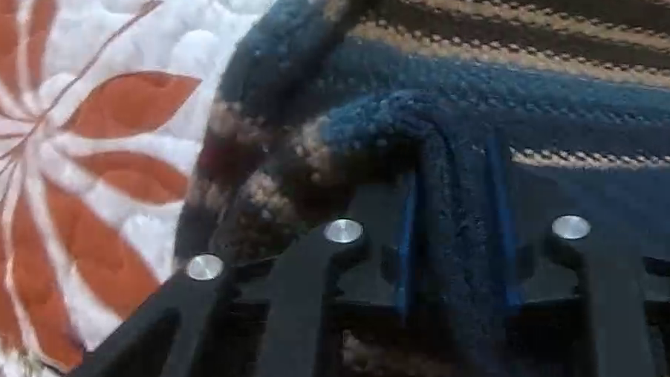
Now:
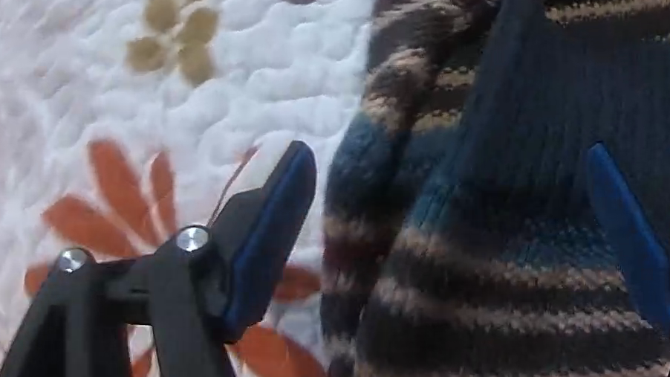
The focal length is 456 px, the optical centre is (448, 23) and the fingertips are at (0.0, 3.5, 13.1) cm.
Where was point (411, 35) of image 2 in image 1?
out of view
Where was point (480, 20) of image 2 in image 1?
out of view
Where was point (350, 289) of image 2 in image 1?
[219, 208]
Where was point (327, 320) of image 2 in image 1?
[183, 238]
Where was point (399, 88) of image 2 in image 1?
out of view
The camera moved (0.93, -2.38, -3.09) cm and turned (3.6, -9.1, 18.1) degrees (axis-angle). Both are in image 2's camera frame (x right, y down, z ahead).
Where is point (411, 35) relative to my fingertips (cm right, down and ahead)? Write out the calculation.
Same point in image 1: out of view, so can't triangulate
Depth ≈ 17.7 cm
Right of the camera = (x − centre x) × depth ÷ focal length = (411 − 448) × 17.7 ÷ 456 = -1.4 cm
Down from the camera = (y − centre y) × depth ÷ focal length = (35 − 23) × 17.7 ÷ 456 = 0.5 cm
Offset = (right, down, depth) − fingertips = (-1.4, 0.5, 17.7) − (0.0, 3.5, 13.1) = (-1.4, -3.0, 4.6) cm
Between the fingers? no
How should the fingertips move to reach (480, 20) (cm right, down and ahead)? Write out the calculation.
Same point in image 1: out of view, so can't triangulate
Depth ≈ 18.5 cm
Right of the camera = (x − centre x) × depth ÷ focal length = (480 − 448) × 18.5 ÷ 456 = 1.3 cm
Down from the camera = (y − centre y) × depth ÷ focal length = (20 − 23) × 18.5 ÷ 456 = -0.1 cm
Offset = (right, down, depth) − fingertips = (1.3, -0.1, 18.5) − (0.0, 3.5, 13.1) = (1.3, -3.6, 5.4) cm
Between the fingers? no
